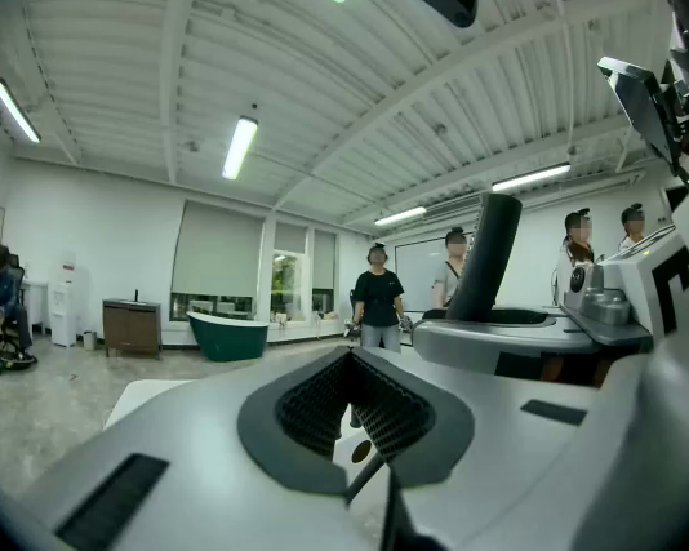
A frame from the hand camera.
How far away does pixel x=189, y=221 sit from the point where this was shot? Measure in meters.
2.765 meters from the camera.
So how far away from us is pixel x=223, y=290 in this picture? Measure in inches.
Its depth is about 125.9 inches.
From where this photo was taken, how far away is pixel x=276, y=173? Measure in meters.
That's 2.671 meters.
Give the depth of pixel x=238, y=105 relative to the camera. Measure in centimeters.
135.7 centimeters.
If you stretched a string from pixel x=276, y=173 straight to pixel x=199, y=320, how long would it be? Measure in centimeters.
The distance is about 241.3 centimeters.
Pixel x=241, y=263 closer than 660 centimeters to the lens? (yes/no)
Yes
